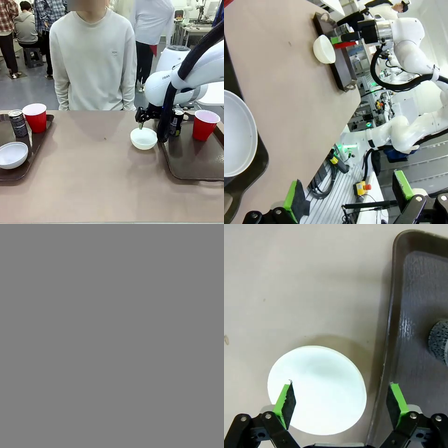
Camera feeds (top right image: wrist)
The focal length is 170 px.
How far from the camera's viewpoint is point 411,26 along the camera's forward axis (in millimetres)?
474

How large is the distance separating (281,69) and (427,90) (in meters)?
3.888

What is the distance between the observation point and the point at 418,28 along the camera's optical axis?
469 millimetres

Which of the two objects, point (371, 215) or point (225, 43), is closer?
point (225, 43)

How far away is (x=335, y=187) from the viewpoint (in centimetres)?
74.7

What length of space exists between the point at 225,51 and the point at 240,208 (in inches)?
10.39

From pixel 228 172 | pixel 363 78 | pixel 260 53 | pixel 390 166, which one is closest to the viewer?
pixel 228 172

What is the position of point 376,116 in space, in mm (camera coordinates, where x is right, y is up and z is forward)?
(572, -55, 2355)

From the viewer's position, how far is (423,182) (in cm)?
281.0

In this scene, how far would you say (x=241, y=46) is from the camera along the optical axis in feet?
1.024

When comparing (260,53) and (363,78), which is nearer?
(260,53)

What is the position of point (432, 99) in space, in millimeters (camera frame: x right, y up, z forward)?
(2275, 302, 3558)

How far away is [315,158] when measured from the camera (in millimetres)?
454

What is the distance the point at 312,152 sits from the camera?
448 millimetres

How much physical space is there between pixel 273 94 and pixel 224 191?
9.32 inches

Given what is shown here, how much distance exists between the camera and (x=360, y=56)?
7.336 ft

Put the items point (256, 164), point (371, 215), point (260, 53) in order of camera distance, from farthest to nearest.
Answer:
point (371, 215) → point (260, 53) → point (256, 164)

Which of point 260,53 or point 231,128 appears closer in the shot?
point 231,128

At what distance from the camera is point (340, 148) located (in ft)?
2.816

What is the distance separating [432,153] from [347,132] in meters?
3.180

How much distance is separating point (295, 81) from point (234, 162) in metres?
0.308

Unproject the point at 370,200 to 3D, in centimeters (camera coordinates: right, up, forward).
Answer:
(21.8, -55.9, 95.8)

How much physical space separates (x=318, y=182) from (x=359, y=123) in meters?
1.929
